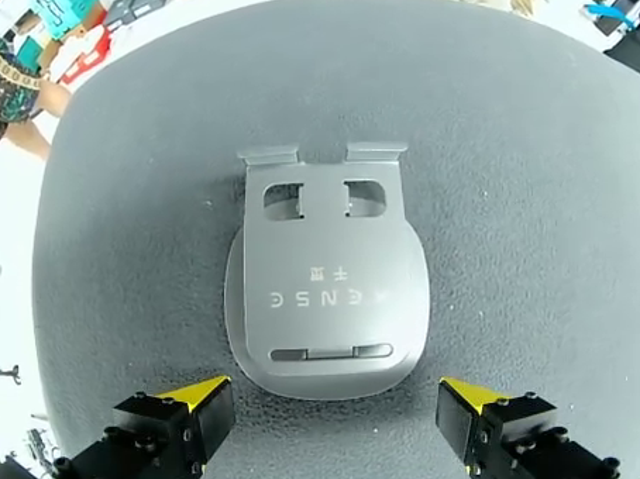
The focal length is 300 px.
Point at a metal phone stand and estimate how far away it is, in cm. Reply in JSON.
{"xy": [327, 289], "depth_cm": 10.1}
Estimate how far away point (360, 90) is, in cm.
13.0
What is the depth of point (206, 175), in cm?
12.4
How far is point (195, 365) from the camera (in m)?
0.115
